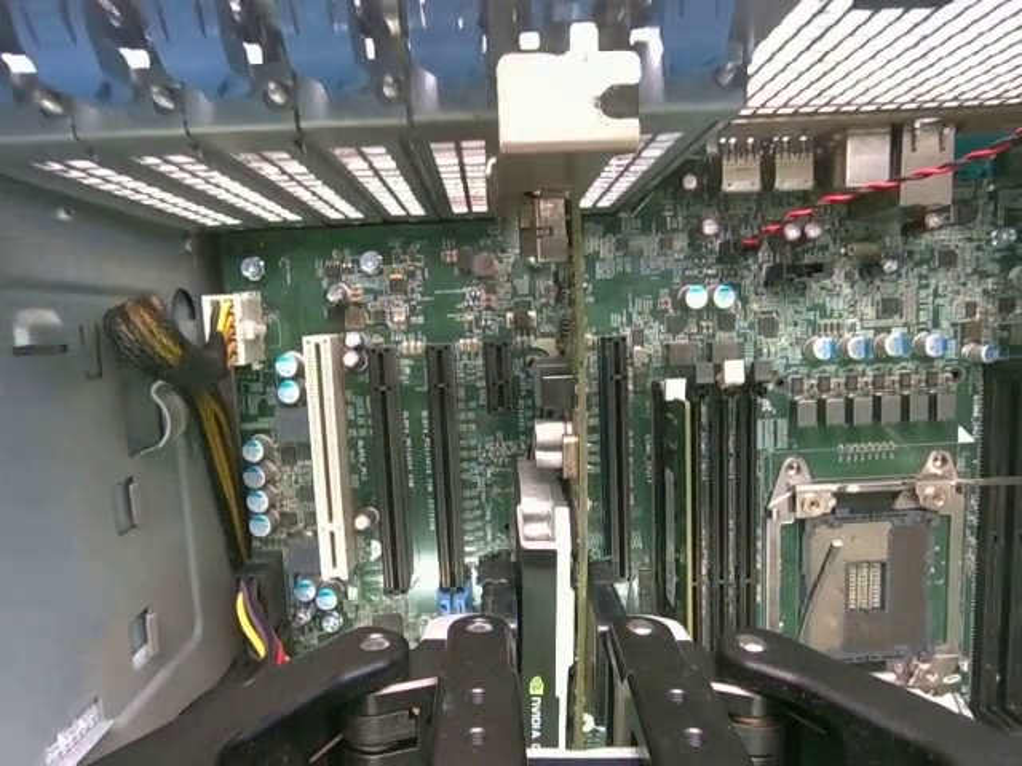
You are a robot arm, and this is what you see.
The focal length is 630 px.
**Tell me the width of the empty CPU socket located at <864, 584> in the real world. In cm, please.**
~4.4 centimetres

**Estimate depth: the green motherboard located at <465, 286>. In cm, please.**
~22.6 centimetres

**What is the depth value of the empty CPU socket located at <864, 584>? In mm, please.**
~239 millimetres

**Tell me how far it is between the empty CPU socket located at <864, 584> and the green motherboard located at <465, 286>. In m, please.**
~0.189 metres

